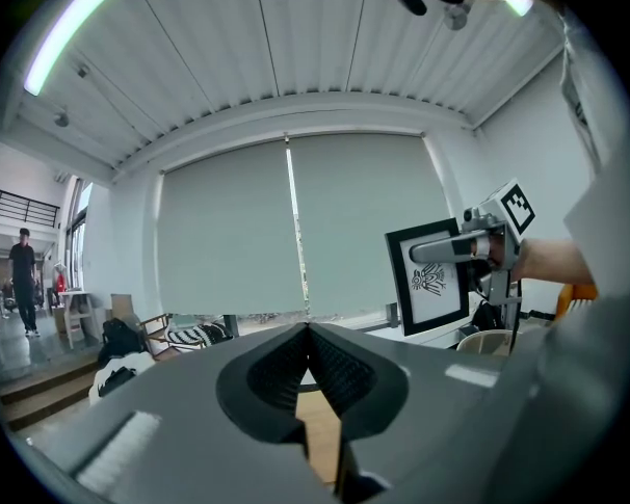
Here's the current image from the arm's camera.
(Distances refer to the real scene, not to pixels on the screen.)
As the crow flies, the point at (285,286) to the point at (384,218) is 116.9 centimetres.
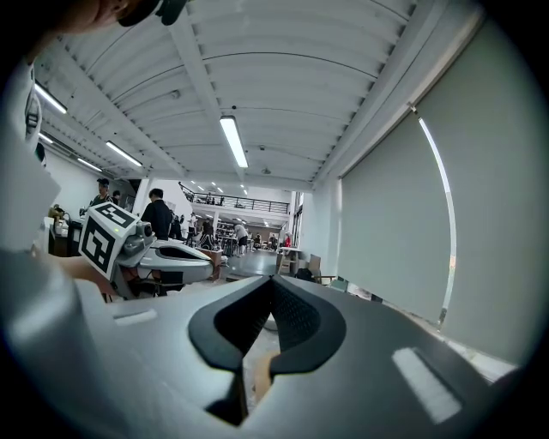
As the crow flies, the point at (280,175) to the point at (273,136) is 147.3 centimetres.
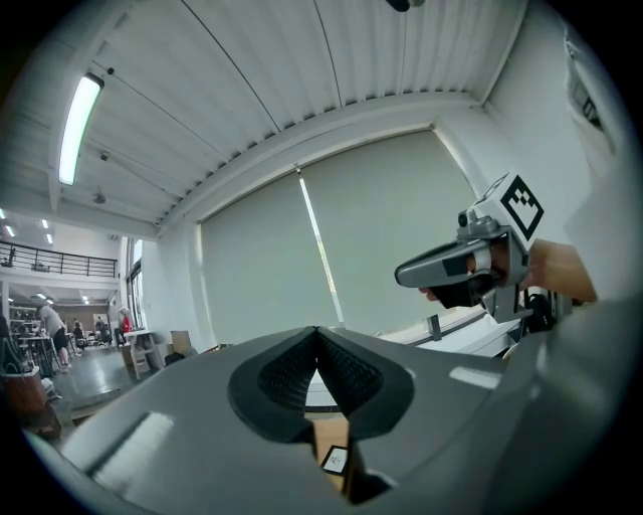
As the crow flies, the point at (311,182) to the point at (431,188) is 126.2 centimetres.
